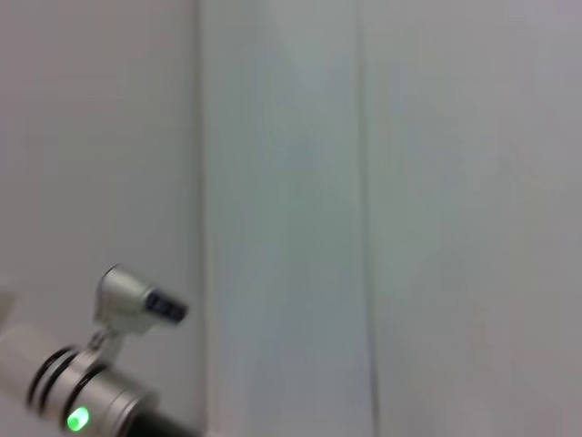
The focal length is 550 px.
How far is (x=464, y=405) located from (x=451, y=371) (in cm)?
3.5

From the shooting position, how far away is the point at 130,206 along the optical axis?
0.88 meters

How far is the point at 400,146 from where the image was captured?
0.63 metres

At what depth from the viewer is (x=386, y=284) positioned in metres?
0.64

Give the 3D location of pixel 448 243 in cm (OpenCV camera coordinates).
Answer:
(16.0, 2.5, 58.3)

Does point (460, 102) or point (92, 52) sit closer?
point (460, 102)

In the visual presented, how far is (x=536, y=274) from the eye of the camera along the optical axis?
20.53 inches

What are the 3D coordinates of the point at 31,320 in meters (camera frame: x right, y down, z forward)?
(-0.373, 0.142, 0.781)

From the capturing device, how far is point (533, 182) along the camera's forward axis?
525 mm

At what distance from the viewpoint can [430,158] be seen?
0.60 meters

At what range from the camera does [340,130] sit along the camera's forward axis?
0.70 metres

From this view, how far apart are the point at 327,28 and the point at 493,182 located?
313mm

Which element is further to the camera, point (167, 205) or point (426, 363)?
point (167, 205)

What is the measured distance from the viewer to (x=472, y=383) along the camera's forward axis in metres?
0.56

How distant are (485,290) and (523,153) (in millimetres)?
139

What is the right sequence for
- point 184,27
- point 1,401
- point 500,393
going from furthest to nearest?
point 184,27 > point 1,401 > point 500,393

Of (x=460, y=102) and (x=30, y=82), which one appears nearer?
(x=460, y=102)

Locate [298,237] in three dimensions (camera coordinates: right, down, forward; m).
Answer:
(0.002, 0.024, 0.751)

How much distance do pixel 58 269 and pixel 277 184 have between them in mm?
342

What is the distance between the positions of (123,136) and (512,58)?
0.59m

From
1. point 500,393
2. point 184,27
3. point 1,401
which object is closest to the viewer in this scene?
point 500,393

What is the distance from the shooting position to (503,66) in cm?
54.9

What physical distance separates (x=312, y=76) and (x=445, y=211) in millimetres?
275
